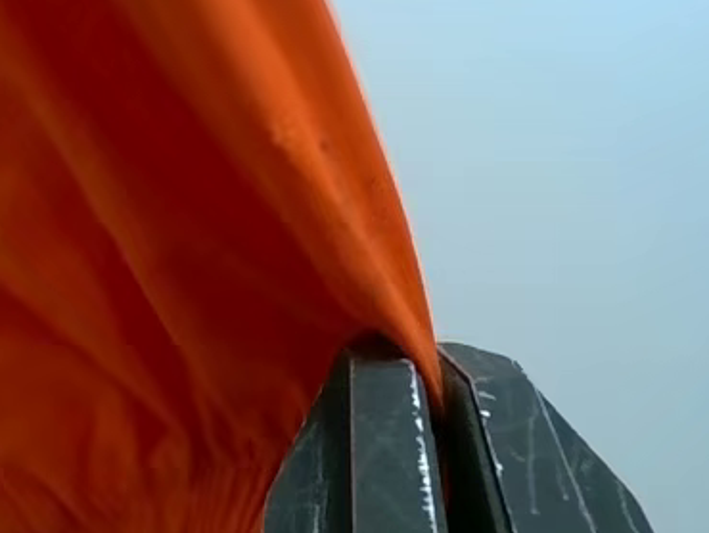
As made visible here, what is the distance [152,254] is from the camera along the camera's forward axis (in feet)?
0.350

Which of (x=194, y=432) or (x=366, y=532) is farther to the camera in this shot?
(x=194, y=432)

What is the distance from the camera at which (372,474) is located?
0.066 meters

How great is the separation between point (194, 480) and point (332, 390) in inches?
1.90

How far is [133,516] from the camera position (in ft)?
0.379

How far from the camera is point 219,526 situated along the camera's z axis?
111 mm

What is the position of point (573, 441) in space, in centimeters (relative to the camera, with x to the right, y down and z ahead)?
(2.1, 1.7, 7.0)

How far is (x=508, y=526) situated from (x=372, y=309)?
0.028m

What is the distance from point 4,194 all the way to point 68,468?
43 mm

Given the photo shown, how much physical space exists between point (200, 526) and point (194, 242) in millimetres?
43

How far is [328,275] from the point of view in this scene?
0.270 feet

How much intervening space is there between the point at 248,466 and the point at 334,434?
0.043 meters

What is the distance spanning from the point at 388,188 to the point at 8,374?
0.070 m

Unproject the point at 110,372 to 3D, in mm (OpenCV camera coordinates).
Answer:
(-37, 16, 114)

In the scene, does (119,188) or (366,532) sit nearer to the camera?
(366,532)

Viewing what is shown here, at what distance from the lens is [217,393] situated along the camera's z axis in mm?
111

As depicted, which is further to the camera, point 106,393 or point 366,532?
point 106,393

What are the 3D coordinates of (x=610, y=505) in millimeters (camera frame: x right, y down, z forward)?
(22, 21, 65)

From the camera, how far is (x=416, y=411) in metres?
0.073

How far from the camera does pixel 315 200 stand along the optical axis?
0.263 ft

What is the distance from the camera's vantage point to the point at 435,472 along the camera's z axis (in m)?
0.066
